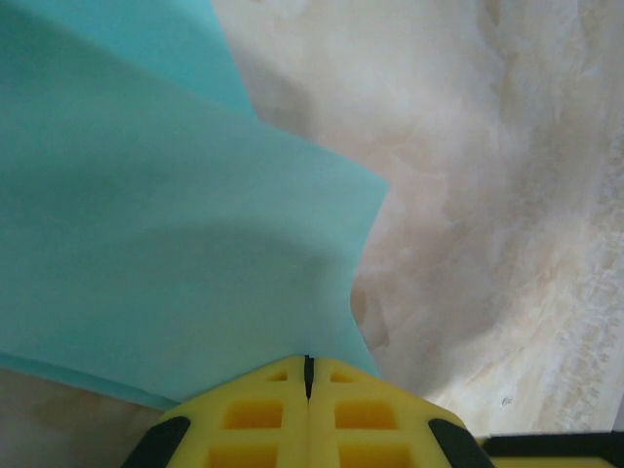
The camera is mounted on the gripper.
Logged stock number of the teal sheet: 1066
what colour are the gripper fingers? Yellow, with some black parts
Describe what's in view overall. A thin teal sheet, folded or layered, covers the left side of a pale, marble-like surface. Yellow gripper fingers with rectangular cutouts come in from the bottom edge, with their tips together over the sheet. Soft shadows fall across the surface on the right.
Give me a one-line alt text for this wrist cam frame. A gripper reaches over a folded teal sheet lying on a mottled pale surface.
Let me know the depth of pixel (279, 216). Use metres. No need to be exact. ~0.08 m
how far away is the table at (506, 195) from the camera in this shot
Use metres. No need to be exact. ~0.15 m
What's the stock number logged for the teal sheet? The teal sheet's logged stock number is 1066.
